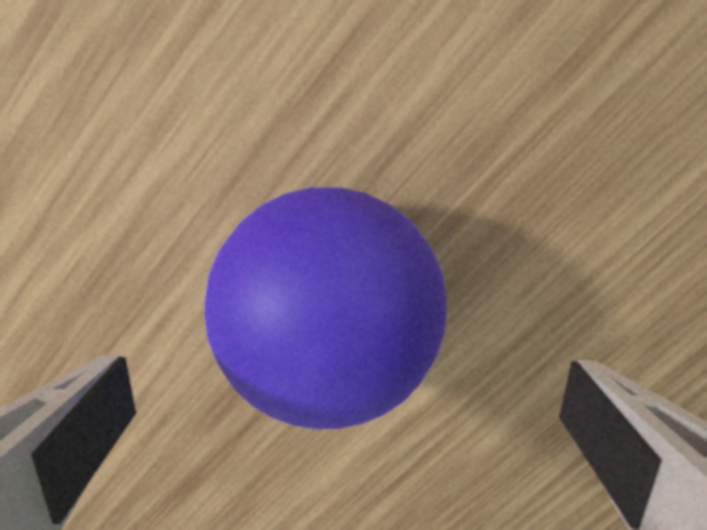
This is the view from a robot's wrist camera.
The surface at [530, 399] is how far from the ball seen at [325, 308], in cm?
Approximately 12.7 cm.

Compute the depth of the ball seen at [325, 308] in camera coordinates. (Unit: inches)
Estimated at 3.7 in.

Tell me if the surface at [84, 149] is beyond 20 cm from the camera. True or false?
False

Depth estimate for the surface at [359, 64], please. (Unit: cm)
Looks like 13.6 cm.

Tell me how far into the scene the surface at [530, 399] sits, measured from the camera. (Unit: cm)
Its depth is about 18.2 cm.

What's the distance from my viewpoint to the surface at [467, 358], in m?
It's 0.174 m away.

